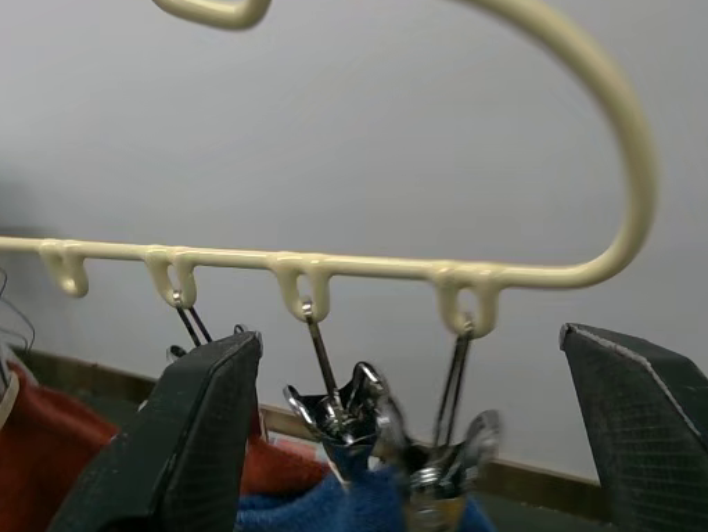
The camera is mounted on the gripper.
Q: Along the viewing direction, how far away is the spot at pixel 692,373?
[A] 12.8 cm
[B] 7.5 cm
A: B
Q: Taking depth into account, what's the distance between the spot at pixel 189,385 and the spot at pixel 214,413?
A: 0.5 cm
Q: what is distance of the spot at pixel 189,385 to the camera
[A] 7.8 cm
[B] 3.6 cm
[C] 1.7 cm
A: A
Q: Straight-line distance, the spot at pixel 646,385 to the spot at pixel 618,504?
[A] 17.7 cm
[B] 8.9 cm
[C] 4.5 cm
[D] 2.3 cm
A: D
